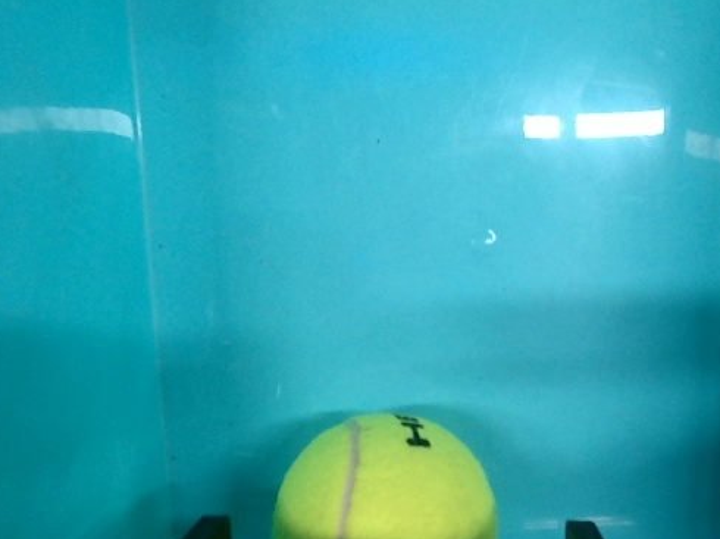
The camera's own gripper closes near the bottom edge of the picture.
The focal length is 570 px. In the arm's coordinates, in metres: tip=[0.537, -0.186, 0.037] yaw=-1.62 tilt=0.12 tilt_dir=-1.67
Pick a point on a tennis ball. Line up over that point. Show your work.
Tennis ball: at (385, 530)
Where the gripper would land: (402, 532)
Offset right in the picture ≈ -0.006 m
Offset up in the picture ≈ 0.011 m
Picture right, in the arm's axes = (cos(yaw), sin(yaw)) = (cos(-1.62), sin(-1.62)) = (-0.049, -0.999)
Picture up, in the arm's axes = (-sin(yaw), cos(yaw)) = (0.999, -0.049)
Move = offset right × picture right + offset up × picture up = -0.006 × (-0.049, -0.999) + 0.011 × (0.999, -0.049) = (0.011, 0.005) m
Goal = tip + move = (0.537, -0.186) + (0.011, 0.005) = (0.548, -0.181) m
Distance to move = √(0.011² + 0.005²) = 0.012 m
Lined up to begin with (within 0.02 m)? 0.012 < 0.02, so yes
